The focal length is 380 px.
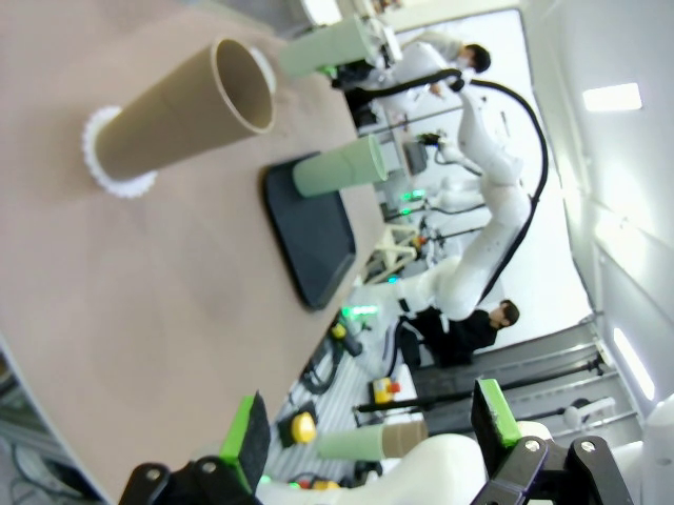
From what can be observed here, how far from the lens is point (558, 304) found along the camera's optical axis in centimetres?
387.4

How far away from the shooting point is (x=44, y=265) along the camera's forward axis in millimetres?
237

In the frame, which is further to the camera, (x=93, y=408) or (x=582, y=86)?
(x=582, y=86)

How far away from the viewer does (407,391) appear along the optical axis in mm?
1357

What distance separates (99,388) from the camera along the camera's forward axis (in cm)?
26.1

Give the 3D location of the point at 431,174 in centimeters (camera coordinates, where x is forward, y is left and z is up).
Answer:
(300.0, -76.0, 68.4)

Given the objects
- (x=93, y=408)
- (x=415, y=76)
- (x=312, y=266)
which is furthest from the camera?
(x=415, y=76)

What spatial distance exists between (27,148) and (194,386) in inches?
11.11

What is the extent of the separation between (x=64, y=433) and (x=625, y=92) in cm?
326.0

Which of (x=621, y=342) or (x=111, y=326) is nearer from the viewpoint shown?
(x=111, y=326)

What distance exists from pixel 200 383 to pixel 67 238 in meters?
0.20

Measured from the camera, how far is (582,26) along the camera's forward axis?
2.37 meters

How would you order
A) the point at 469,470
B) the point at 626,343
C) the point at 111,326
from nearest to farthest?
the point at 111,326 < the point at 469,470 < the point at 626,343

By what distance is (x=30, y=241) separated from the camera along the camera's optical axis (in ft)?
0.75

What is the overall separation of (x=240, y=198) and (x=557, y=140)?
3.99m

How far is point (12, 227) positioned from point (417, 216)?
304.8cm

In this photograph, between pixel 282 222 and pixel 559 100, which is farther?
pixel 559 100

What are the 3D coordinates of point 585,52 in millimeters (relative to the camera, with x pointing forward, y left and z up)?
(2533, -2193, 1830)

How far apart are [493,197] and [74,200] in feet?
2.66

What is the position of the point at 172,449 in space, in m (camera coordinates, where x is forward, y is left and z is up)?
(0.313, 0.159, -0.184)

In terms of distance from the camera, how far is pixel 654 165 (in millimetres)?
2157

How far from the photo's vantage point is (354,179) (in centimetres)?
65.7

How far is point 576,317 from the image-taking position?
389.3 centimetres
